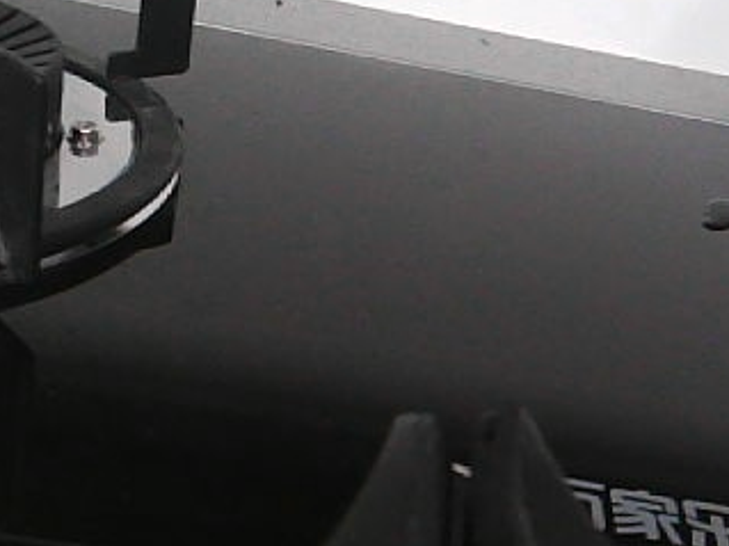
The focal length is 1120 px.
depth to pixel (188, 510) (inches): 9.0
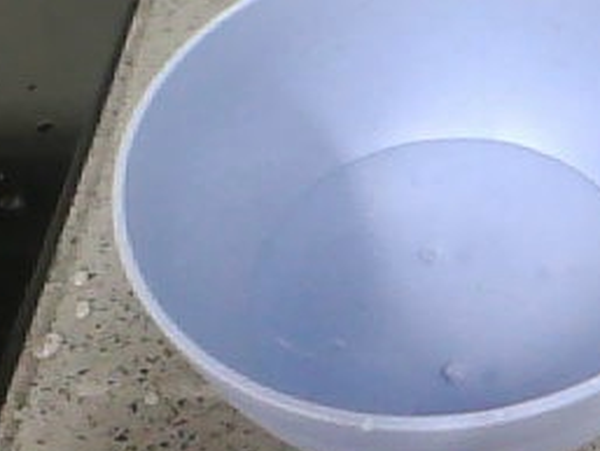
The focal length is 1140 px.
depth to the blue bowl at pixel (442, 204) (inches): 12.9
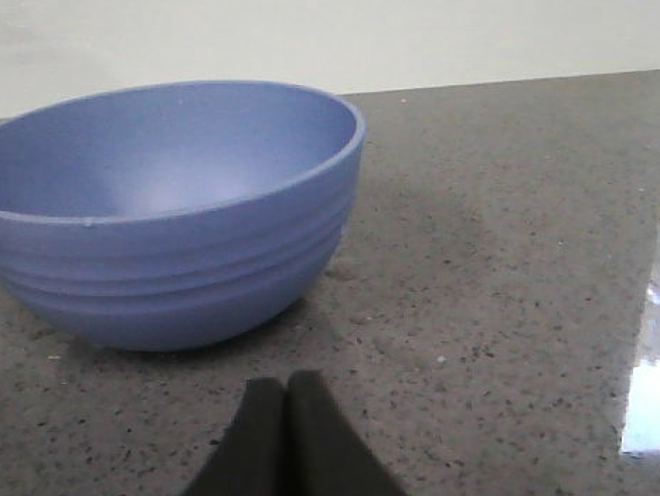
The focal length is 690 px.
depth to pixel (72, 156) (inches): 11.8
